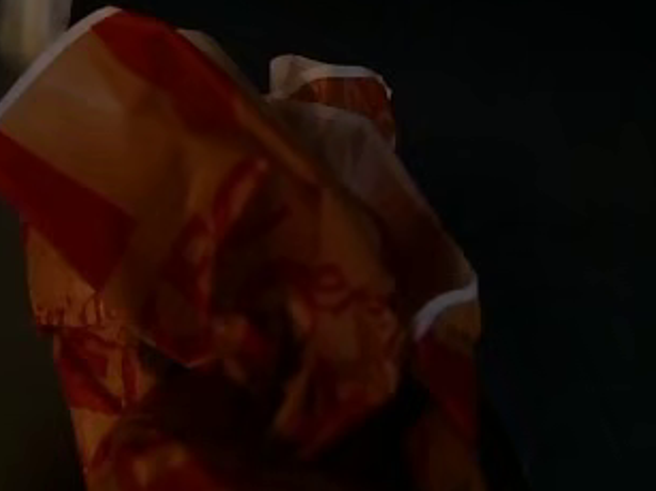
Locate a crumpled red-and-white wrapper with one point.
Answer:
(257, 408)

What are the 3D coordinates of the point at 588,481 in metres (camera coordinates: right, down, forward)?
(0.178, 0.161, 0.649)

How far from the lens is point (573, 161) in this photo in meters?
0.594

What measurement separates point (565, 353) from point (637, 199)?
0.115 meters

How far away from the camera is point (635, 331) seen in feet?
2.042

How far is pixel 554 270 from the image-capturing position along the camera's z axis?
60.9 cm

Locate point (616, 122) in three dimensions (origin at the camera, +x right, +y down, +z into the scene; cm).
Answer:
(18.8, -8.2, 59.0)

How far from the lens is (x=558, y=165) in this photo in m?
0.594

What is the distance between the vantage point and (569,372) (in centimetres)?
62.7

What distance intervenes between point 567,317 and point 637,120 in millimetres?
140

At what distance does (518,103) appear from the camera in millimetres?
585

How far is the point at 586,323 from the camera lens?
619 millimetres

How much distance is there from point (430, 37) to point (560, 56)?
8.6 cm

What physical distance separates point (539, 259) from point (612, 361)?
88 millimetres

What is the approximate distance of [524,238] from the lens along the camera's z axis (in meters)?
0.603
